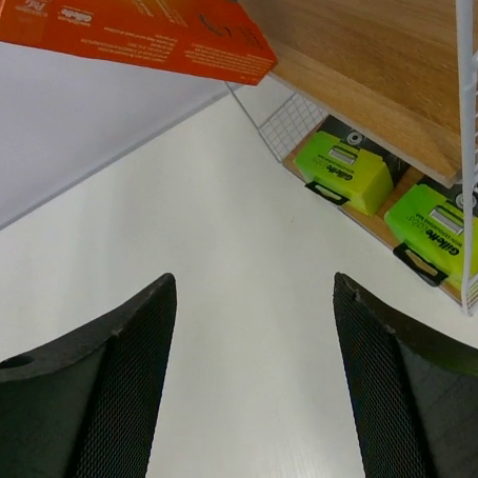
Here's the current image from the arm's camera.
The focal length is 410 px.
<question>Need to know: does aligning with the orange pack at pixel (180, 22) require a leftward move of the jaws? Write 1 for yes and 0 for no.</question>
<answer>1</answer>
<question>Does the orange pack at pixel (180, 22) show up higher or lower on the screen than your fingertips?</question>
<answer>higher</answer>
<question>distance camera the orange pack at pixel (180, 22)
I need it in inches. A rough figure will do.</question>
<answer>8 inches</answer>
